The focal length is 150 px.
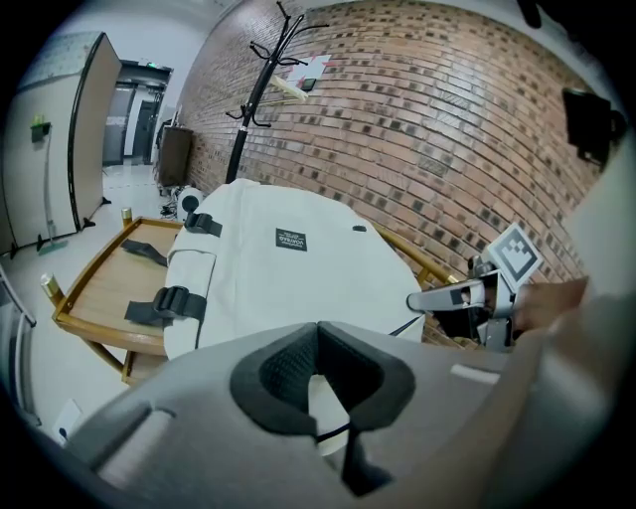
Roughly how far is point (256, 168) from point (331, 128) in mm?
622

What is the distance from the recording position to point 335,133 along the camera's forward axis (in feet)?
2.156

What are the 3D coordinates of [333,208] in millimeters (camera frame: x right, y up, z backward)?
(35, 95, -317)

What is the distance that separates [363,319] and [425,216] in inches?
23.76

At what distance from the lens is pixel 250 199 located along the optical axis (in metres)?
0.238

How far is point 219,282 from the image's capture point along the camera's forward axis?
14.9cm

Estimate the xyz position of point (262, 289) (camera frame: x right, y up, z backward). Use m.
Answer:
(-0.055, -0.039, -0.144)

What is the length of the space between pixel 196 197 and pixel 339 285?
1.848 meters

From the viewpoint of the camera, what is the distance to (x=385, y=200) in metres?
0.624

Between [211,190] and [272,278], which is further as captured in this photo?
[211,190]

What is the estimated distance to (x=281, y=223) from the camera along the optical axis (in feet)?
0.675

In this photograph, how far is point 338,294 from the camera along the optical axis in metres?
0.177

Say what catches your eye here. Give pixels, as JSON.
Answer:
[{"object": "black coat stand", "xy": [258, 90]}]

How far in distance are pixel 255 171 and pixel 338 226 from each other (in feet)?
3.429

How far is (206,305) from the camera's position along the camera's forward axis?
0.419 ft

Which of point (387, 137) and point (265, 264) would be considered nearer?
point (265, 264)

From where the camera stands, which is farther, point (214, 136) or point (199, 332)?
point (214, 136)

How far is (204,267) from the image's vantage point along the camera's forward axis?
5.89 inches
